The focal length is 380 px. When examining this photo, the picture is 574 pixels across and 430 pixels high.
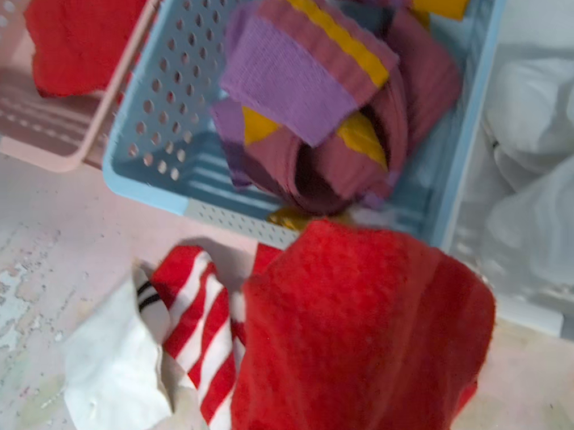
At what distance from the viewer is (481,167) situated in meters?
0.274

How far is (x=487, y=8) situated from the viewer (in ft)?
0.771

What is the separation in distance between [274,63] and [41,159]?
169mm

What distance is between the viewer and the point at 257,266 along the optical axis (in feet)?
0.980

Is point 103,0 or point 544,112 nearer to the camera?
point 544,112

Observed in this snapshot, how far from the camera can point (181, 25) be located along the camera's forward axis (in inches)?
11.12

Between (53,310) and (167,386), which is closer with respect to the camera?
(167,386)

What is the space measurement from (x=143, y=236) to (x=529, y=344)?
1.012 feet

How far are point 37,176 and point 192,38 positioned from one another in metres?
0.197

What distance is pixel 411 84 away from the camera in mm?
266

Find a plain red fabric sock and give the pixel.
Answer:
[364,349]

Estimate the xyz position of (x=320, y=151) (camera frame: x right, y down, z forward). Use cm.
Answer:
(2.5, -4.1, 26.5)

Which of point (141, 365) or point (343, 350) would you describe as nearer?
point (343, 350)

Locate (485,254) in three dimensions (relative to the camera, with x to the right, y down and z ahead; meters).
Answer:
(0.133, 0.025, 0.243)

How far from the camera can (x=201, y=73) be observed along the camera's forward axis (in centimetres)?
31.2

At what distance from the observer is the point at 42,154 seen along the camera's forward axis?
0.885ft

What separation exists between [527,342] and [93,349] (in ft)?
1.035

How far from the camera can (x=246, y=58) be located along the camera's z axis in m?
0.212
